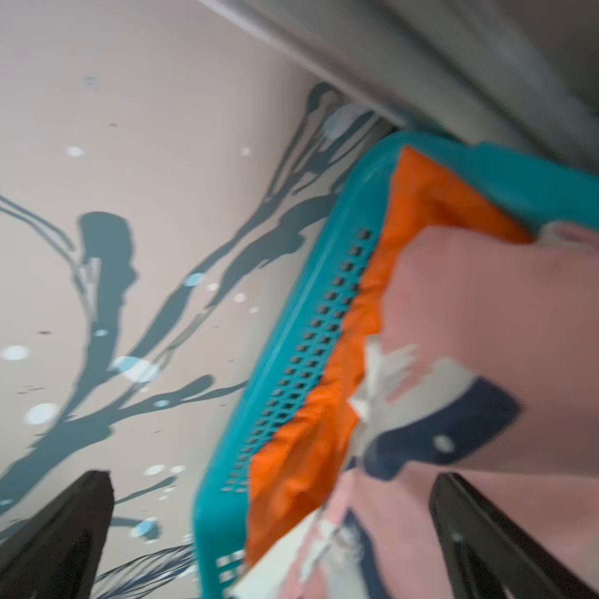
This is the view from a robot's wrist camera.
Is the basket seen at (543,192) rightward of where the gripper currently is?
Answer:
yes
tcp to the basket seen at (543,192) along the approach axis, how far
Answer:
5.5 cm
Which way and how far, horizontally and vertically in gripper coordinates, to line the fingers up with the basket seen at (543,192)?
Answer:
9.3 cm right; 6.7 cm up
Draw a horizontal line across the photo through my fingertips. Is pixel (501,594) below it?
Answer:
yes
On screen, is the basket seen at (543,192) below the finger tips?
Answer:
no
